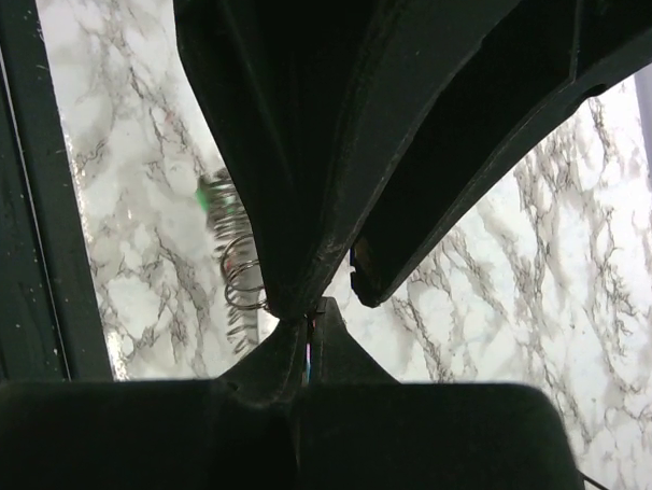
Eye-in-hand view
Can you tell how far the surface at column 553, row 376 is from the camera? Looks like 519 mm.
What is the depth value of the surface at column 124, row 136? The depth is 393 mm.
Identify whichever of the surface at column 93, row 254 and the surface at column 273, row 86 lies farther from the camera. The surface at column 93, row 254 is the more distant one.
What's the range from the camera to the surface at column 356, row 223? That's 89 mm.
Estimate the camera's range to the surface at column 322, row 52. Estimated at 72 mm.
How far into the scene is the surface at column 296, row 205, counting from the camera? Around 91 mm.
